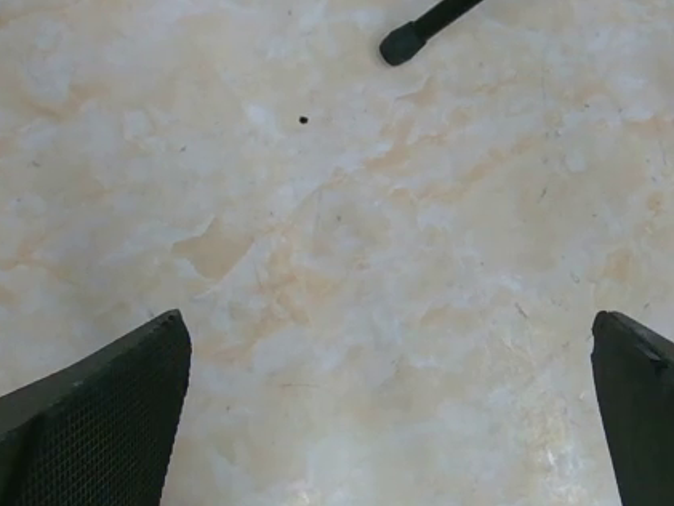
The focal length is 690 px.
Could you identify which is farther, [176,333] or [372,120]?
[372,120]

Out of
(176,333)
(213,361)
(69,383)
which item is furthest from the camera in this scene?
(213,361)

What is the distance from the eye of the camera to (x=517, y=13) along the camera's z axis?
0.42 meters

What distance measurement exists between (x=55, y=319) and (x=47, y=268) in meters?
0.03

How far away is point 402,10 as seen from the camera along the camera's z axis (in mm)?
408

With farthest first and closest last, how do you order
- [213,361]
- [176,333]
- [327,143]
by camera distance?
[327,143] > [213,361] > [176,333]

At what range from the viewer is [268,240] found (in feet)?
1.23

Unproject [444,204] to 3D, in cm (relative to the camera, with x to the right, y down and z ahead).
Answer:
(6.2, -2.8, 39.0)

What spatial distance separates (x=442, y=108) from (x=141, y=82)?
169 millimetres

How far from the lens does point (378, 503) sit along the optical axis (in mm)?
359

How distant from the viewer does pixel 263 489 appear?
0.35m

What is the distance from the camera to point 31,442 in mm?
86

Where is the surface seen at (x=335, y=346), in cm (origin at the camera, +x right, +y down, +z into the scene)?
(0.0, 5.0, 37.0)

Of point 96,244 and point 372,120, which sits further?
point 372,120

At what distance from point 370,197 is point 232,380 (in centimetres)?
12.3

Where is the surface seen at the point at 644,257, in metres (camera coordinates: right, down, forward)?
(0.184, 0.002, 0.399)

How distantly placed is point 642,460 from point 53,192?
1.072 ft

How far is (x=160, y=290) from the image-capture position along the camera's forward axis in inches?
14.36

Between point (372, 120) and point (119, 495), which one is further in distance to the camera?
point (372, 120)

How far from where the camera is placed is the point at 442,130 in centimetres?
39.8

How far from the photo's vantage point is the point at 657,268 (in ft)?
1.31

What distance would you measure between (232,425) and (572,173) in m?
0.24

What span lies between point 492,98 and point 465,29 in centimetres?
4.6
